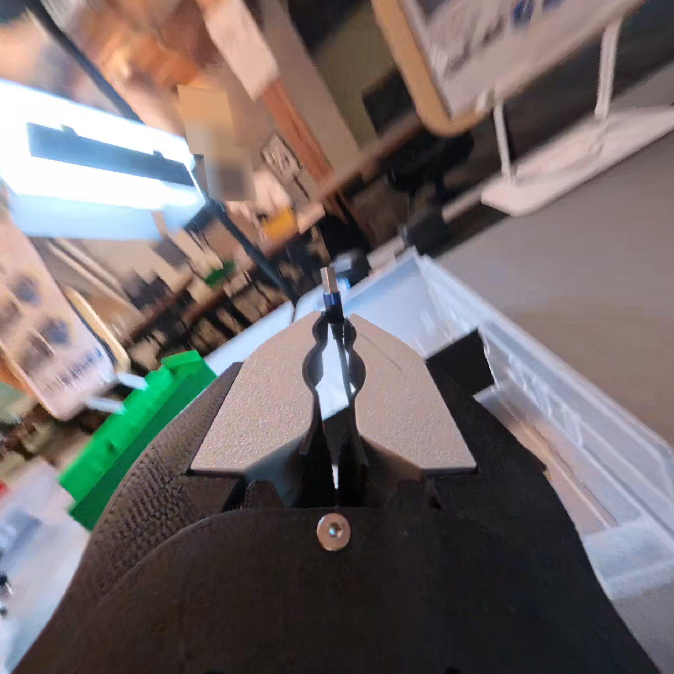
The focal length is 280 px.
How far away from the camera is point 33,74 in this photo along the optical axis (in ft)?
7.49

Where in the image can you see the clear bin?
[539, 368]

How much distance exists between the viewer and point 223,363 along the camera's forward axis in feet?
2.48

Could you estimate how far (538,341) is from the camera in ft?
0.90

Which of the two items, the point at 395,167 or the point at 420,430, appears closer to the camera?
the point at 420,430

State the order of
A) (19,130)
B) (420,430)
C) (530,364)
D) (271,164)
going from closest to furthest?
(420,430) < (530,364) < (19,130) < (271,164)

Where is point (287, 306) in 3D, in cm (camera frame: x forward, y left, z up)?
(74.9, 13.1, 7.9)

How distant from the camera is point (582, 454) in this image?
16.1 centimetres

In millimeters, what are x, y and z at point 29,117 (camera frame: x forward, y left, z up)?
(382, 415, 297)

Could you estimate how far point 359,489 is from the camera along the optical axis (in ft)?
0.65

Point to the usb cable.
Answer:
(342, 359)

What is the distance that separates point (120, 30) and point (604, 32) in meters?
5.11

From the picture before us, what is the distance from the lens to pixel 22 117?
1.237ft

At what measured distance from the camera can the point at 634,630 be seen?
0.14 m

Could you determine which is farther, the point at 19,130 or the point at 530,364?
the point at 19,130

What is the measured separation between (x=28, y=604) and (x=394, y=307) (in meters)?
0.77

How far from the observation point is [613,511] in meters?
0.16

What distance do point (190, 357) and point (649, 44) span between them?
154.31 inches

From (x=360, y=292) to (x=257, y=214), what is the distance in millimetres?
1803
